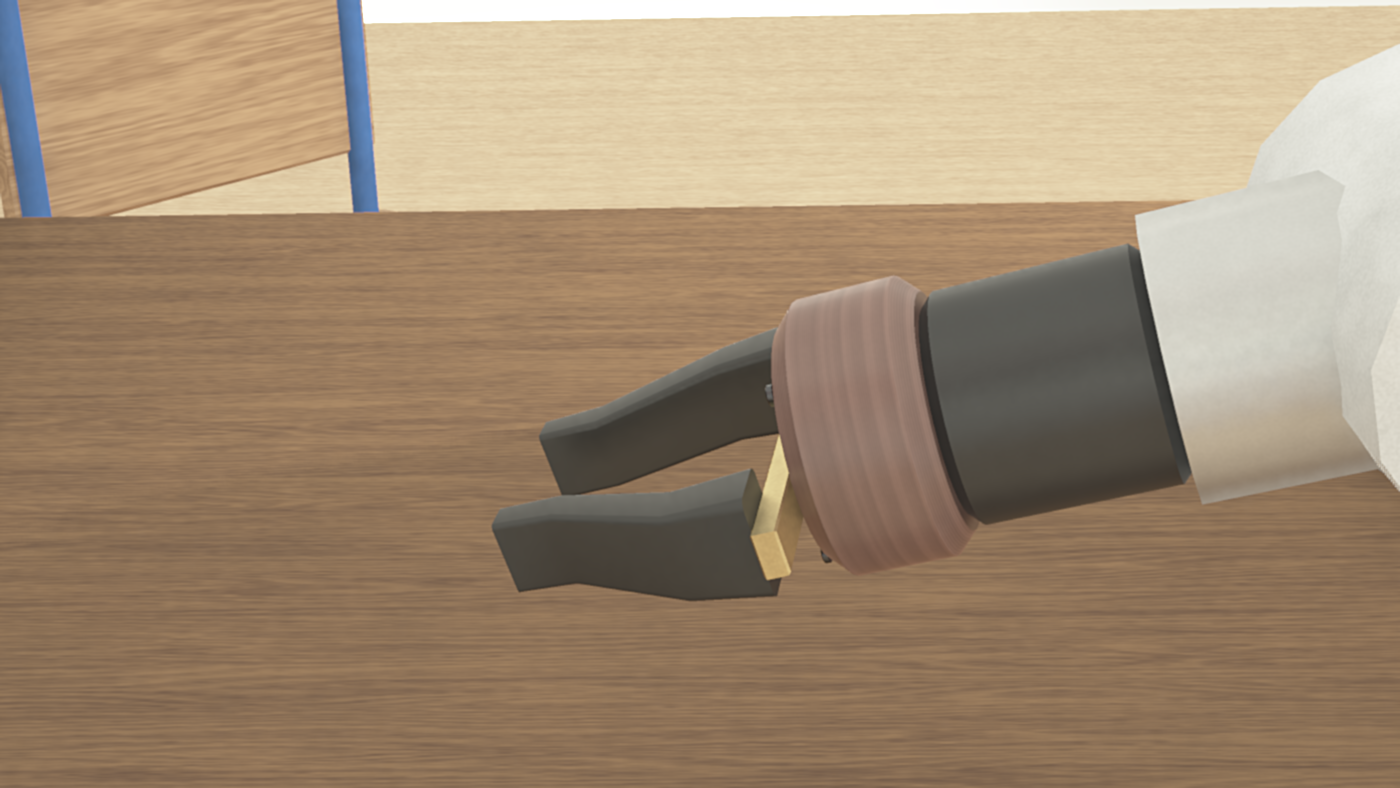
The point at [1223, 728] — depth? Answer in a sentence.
From where the picture was taken, the point at [1223, 728] is about 680 mm away.
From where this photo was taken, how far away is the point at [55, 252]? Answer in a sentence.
The point at [55, 252] lies at roughly 1237 mm from the camera.
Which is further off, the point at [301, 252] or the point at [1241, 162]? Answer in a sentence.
Of the point at [301, 252] and the point at [1241, 162], the one with the larger depth is the point at [1241, 162].
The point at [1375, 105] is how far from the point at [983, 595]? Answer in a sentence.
The direct distance between the point at [983, 595] and the point at [1375, 105] works out to 404 mm.
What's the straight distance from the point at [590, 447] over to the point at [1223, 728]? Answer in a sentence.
Between the point at [590, 447] and the point at [1223, 728], the distance is 321 mm.
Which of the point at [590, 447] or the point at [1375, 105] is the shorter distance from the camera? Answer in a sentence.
Between the point at [590, 447] and the point at [1375, 105], the lens is nearest to the point at [1375, 105].
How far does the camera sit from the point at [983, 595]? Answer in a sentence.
Looking through the camera, the point at [983, 595] is about 776 mm away.
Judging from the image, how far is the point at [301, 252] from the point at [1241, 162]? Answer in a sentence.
As the crow flies, the point at [301, 252] to the point at [1241, 162] is 2970 mm.
